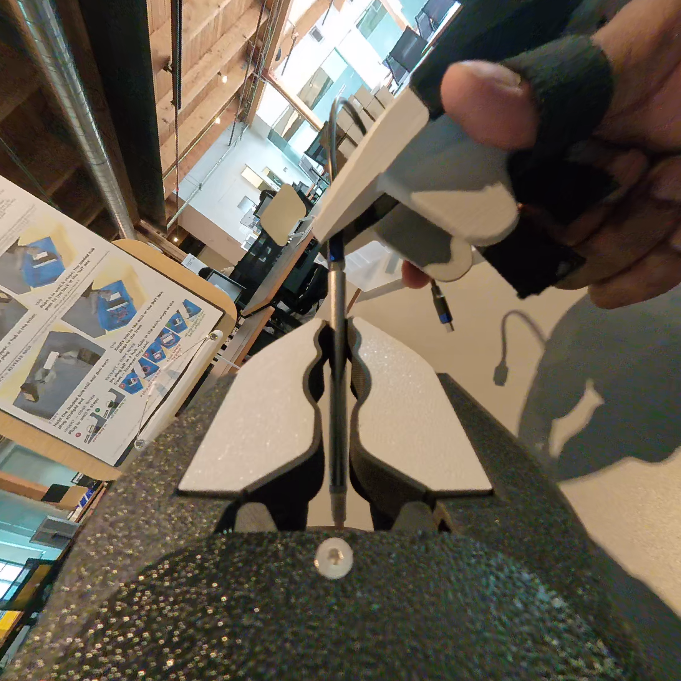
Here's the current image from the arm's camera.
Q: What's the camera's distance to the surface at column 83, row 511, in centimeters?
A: Its depth is about 440.6 centimeters.
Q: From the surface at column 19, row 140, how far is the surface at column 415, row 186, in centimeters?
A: Close to 503.4 centimeters.
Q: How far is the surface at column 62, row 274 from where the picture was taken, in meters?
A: Roughly 0.474 meters.
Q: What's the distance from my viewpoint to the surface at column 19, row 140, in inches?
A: 127.9 inches, roughly.
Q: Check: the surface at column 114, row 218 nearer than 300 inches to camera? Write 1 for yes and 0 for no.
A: 1
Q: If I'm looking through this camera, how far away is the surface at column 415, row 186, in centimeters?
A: It's roughly 10.8 centimeters from the lens.
